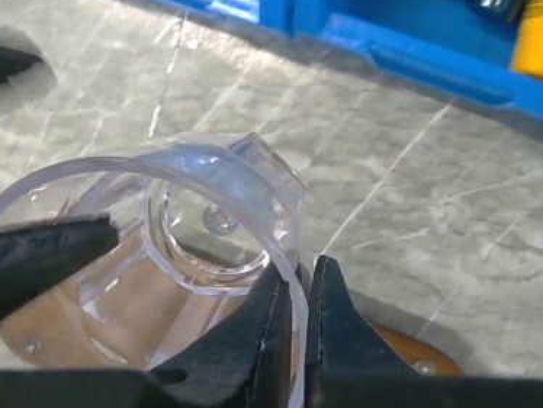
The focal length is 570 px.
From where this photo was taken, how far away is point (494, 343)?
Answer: Around 32.7 centimetres.
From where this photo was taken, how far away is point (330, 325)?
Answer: Around 9.5 centimetres.
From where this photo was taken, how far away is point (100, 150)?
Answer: Around 36.3 centimetres.
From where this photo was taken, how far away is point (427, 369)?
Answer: Around 30.8 centimetres.
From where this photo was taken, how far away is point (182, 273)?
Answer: Around 20.0 centimetres.
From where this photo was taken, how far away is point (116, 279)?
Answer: Around 19.0 centimetres.
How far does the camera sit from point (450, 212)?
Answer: Around 32.5 centimetres.
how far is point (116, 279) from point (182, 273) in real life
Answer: Around 2.2 centimetres.
